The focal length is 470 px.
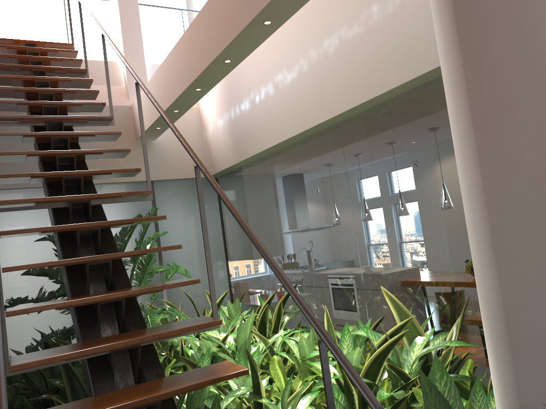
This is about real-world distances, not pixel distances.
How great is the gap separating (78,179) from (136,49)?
2.98m

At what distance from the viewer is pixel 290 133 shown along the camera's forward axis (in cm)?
381

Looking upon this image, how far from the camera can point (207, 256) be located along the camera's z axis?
205 cm

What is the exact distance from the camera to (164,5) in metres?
6.92

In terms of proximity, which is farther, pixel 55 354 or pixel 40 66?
pixel 40 66

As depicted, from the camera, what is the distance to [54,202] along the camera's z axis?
2446 millimetres

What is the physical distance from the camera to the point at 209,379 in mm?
1687

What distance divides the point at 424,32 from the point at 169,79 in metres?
2.17

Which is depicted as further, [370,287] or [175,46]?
[175,46]

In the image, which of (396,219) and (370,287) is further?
(370,287)

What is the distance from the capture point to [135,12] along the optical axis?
529 cm

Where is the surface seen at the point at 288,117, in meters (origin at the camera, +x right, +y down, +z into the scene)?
(0.12, -0.70, 3.82)

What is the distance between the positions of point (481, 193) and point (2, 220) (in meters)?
4.39

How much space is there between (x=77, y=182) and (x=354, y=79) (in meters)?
1.86

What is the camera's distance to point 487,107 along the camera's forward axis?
53.8 inches

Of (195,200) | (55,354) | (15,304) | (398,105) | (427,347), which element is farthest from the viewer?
(195,200)

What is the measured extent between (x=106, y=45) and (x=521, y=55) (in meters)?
6.14

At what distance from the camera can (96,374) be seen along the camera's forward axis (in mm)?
1771

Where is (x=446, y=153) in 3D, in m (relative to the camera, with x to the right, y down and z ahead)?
(0.98, -0.29, 2.68)

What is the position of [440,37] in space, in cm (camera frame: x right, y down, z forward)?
(53, -53, 150)

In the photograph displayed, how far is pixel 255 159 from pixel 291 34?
52.5 inches

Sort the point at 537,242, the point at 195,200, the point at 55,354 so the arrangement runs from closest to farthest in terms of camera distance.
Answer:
the point at 537,242
the point at 55,354
the point at 195,200

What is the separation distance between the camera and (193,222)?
5355 mm
